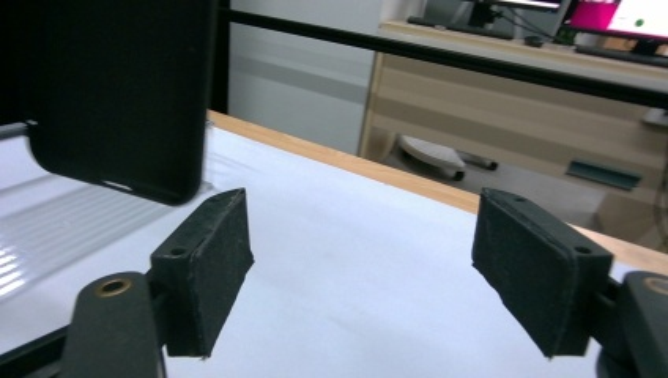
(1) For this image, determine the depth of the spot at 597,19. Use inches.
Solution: 52.7 in.
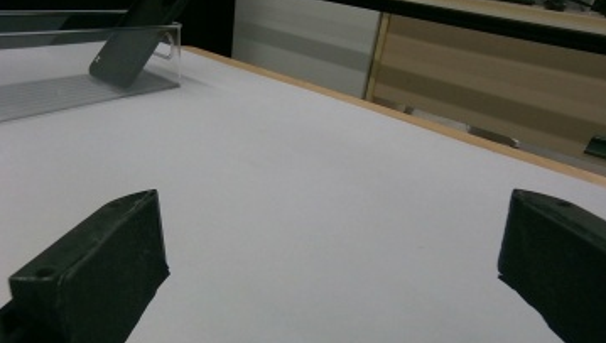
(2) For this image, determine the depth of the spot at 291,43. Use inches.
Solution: 66.0 in.
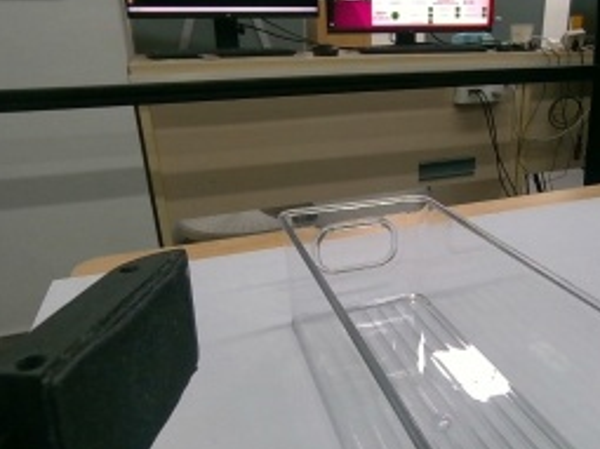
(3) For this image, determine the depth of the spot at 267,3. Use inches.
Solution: 68.8 in.
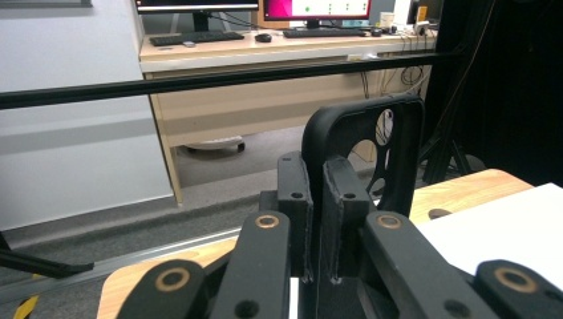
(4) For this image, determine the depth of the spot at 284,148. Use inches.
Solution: 78.9 in.
